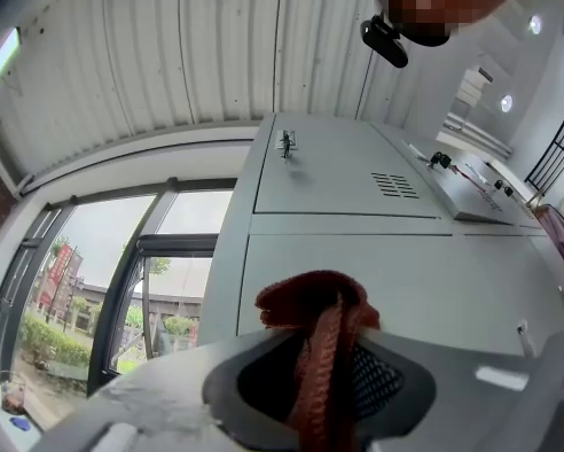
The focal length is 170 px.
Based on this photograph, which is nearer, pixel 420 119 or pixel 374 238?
pixel 374 238

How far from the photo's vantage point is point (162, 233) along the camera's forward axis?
45.84 inches

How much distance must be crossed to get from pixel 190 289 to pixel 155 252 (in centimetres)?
36.7

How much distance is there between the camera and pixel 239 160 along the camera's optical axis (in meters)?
1.403

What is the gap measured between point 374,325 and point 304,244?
0.301 feet

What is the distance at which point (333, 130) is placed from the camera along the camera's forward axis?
0.385 meters

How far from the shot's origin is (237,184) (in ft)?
0.752

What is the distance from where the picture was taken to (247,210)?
0.194 meters

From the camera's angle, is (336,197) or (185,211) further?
(185,211)

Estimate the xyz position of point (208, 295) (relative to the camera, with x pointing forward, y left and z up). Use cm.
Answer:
(13.1, 6.1, -5.5)

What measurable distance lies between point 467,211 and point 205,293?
1.182 feet

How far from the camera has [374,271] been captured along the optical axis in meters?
0.140

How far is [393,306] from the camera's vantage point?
4.59 inches

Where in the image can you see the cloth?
[322,361]

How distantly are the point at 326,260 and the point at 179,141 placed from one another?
1.697 metres

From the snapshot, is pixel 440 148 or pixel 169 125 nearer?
pixel 440 148

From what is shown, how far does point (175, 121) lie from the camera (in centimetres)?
137.4

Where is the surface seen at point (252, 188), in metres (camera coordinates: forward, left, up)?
(0.222, 0.038, 0.048)
